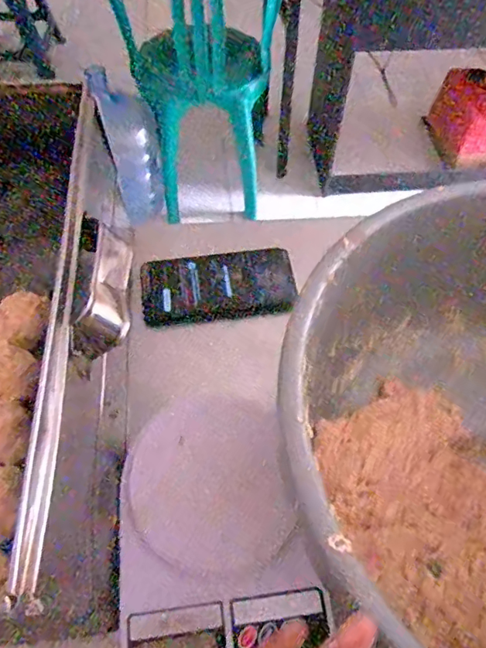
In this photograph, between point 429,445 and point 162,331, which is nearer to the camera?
point 429,445

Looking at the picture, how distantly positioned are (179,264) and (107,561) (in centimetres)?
29.6

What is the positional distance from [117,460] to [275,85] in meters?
1.452

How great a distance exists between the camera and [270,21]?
4.060 ft

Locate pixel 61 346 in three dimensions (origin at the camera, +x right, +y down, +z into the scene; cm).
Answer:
(-10.8, 1.4, 29.4)

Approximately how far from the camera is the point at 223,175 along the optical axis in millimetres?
1560

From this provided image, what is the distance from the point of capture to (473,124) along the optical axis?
1.671 m

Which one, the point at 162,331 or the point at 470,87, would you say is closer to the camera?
the point at 162,331

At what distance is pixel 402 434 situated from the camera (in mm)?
417

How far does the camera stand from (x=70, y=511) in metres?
0.370

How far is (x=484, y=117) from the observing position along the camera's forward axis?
1639 mm

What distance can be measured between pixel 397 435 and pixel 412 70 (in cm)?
165.7

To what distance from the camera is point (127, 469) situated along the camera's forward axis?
0.395 metres

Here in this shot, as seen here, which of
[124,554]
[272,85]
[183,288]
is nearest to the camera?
[124,554]

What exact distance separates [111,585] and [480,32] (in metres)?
1.808

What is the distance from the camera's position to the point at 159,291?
51.4cm

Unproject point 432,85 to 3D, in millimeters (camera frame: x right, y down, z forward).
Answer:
(656, -825, 1700)

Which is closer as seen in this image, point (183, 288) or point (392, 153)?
point (183, 288)

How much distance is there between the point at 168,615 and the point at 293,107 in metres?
1.619

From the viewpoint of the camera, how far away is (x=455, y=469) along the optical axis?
0.399 m

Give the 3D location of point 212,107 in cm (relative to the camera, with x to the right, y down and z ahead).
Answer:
(-9.0, -63.7, 144.5)

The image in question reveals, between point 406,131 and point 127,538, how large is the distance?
1.842 metres

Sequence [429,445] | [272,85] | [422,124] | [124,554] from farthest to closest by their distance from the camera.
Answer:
1. [422,124]
2. [272,85]
3. [429,445]
4. [124,554]
